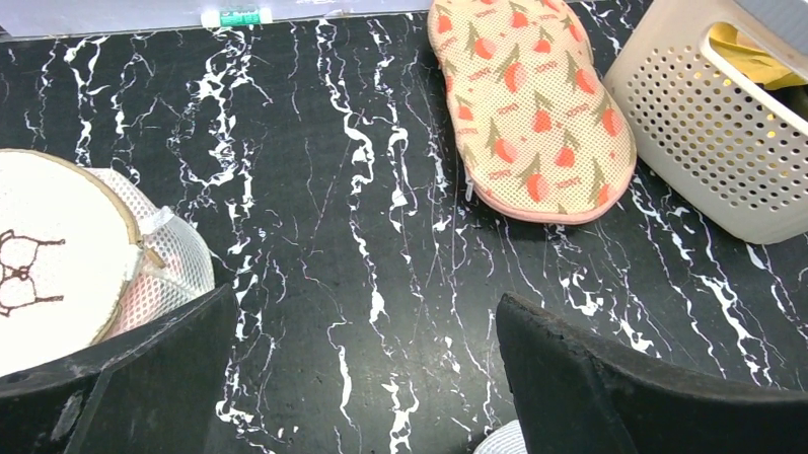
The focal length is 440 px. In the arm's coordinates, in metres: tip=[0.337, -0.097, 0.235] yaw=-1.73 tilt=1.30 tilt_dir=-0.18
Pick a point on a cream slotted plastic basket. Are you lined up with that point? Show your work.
Cream slotted plastic basket: pixel (723, 139)
Spot straight below the gripper: (351, 384)
Offset right in the picture ~ 0.308 m
Offset up in the picture ~ 0.190 m
Picture right, in the arm's axes = (cos(yaw), sin(yaw)) = (cos(-1.73), sin(-1.73)) = (-0.159, -0.987)
Picture up, in the arm's axes = (-sin(yaw), cos(yaw)) = (0.987, -0.159)
Move = offset right * picture right + offset up * picture up = 0.308 * (-0.159, -0.987) + 0.190 * (0.987, -0.159) = (0.139, -0.334) m
Target = tip + move = (0.337, -0.097) + (0.139, -0.334) = (0.476, -0.431) m
Length of the move = sqrt(0.139**2 + (-0.334)**2) = 0.362 m
Lined up (within 0.02 m)? 0.362 >= 0.02, so no
